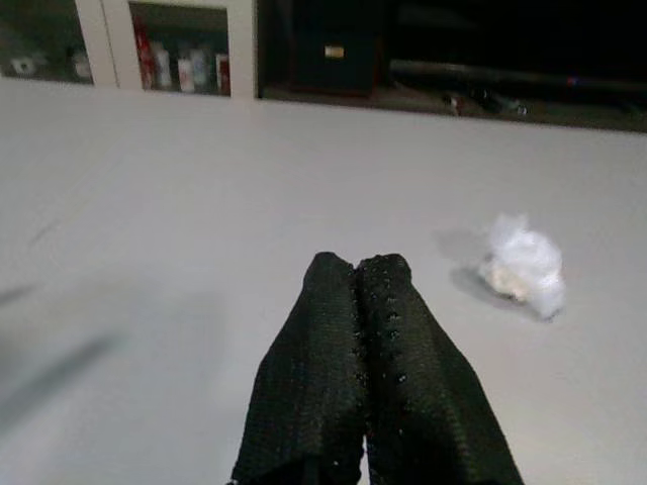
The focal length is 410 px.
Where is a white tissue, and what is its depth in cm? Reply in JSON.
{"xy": [522, 265], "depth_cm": 24.9}
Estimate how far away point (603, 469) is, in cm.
17.3
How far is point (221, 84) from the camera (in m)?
1.044
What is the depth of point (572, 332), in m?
0.242
